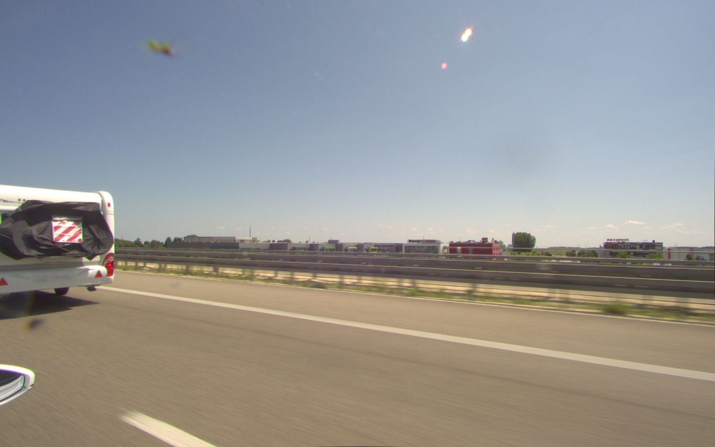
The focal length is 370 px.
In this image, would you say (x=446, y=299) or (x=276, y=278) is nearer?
(x=446, y=299)

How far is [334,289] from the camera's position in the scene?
36.2 feet

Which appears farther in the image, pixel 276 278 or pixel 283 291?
pixel 276 278

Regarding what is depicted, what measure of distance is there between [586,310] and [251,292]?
838 centimetres

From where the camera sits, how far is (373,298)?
8.95m

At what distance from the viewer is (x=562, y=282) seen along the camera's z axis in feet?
25.8

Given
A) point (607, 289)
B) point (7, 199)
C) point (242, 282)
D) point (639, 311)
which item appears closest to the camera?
point (7, 199)

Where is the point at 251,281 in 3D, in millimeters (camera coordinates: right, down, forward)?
(-3856, 1773, 13314)

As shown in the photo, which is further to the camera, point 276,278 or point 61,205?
point 276,278

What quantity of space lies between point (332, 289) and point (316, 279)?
10.3ft

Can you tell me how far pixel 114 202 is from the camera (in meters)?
7.16

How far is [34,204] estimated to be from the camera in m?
6.47

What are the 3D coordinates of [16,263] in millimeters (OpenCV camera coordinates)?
(-5807, 536, 6227)

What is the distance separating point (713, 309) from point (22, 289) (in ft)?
45.9

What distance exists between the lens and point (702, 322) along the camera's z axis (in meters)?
6.93

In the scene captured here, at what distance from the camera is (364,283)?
12.8 meters

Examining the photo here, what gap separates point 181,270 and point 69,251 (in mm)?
11063

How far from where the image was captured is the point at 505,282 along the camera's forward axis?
8425 millimetres

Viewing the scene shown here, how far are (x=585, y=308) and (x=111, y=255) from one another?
10213mm

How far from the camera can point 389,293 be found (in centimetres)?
1078

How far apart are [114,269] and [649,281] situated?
469 inches

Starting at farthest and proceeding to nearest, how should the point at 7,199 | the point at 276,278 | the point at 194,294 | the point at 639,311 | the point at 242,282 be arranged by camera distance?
the point at 276,278, the point at 242,282, the point at 194,294, the point at 639,311, the point at 7,199

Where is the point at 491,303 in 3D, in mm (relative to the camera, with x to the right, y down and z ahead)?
(3365, 1768, 9233)
